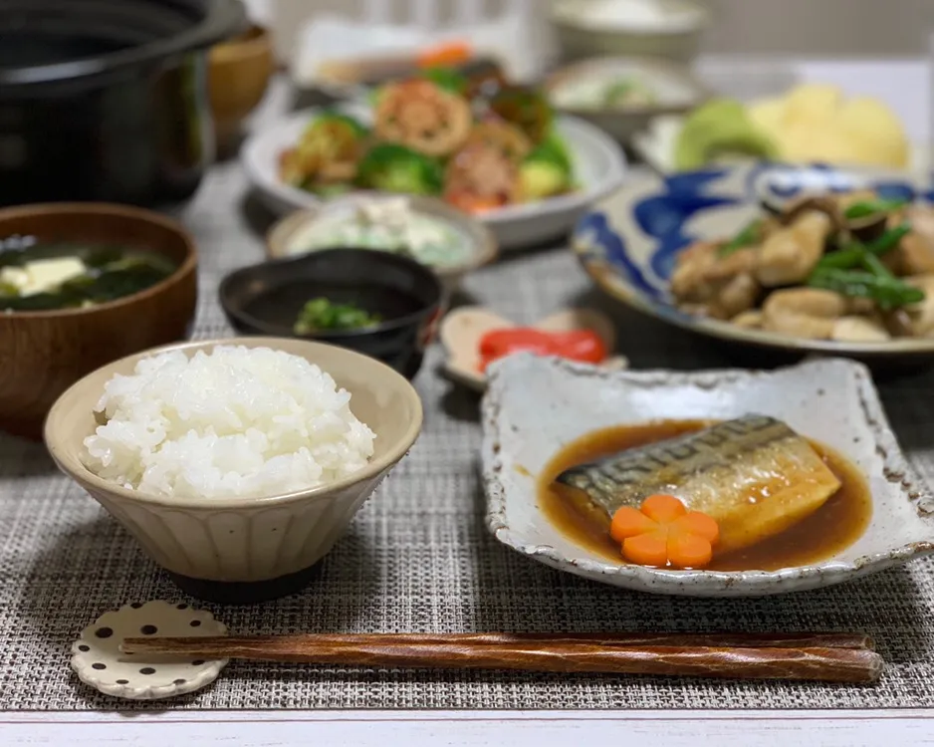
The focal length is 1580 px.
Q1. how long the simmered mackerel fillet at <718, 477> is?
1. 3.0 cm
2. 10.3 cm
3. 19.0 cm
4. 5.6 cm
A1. 2

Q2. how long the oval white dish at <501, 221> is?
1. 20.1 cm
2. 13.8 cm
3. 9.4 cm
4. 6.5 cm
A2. 1

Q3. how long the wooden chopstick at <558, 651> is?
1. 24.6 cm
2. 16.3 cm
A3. 1

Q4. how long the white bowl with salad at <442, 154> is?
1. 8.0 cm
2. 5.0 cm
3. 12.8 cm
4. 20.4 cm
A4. 4

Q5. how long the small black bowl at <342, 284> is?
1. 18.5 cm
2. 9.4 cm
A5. 2

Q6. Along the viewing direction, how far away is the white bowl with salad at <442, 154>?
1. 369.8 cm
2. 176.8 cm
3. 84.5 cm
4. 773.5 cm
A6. 3

